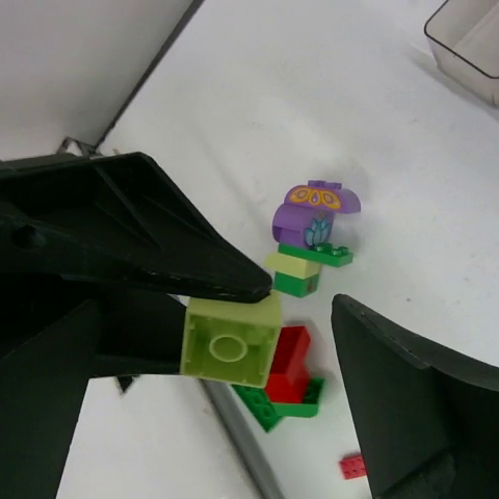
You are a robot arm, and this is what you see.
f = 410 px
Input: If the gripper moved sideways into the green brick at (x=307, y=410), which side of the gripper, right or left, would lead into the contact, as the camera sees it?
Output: right
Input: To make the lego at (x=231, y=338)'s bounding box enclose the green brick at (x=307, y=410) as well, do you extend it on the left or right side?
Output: right
